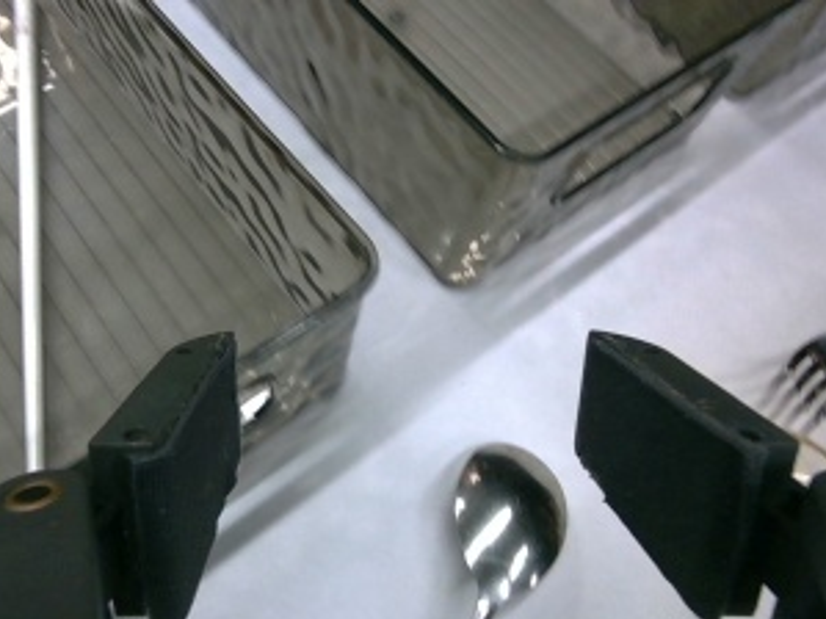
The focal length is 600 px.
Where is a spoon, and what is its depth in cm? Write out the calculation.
Pixel: (509, 498)
Edges: (464, 553), (558, 549)
Size in the image = sqrt((558 - 464)^2 + (553 - 549)^2) = 94 px
True size ≈ 3.0 cm
Distance = focal length * true size / size in the image = 600 * 3.0 / 94 = 19.1 cm
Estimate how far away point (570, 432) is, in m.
0.210
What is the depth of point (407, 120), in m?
0.188
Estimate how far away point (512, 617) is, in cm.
18.4
